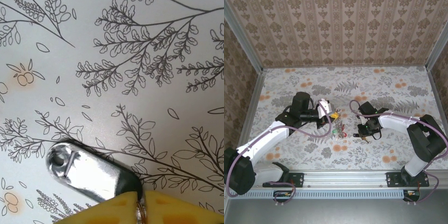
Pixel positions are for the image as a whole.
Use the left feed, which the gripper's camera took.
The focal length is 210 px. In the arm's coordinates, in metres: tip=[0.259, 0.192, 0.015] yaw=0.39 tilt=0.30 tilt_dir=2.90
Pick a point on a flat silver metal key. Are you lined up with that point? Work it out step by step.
Flat silver metal key: pixel (85, 173)
Spot straight below the gripper: (144, 193)
Gap right in the image ≈ -0.028 m
Gap up in the image ≈ 0.008 m
Image right, in the arm's axes = (cos(yaw), sin(yaw)) = (cos(0.39), sin(0.39)) = (0.925, 0.380)
Image up, in the arm's axes = (-sin(yaw), cos(yaw)) = (-0.380, 0.925)
Move = gap right · image right + gap up · image up = -0.028 · (0.925, 0.380) + 0.008 · (-0.380, 0.925) = (-0.029, -0.003) m
Target = tip + move = (0.259, 0.192) + (-0.029, -0.003) = (0.230, 0.189) m
Distance to move = √((-0.029)² + (-0.003)²) = 0.029 m
Lined up (within 0.02 m)? 0.029 ≥ 0.02, so no
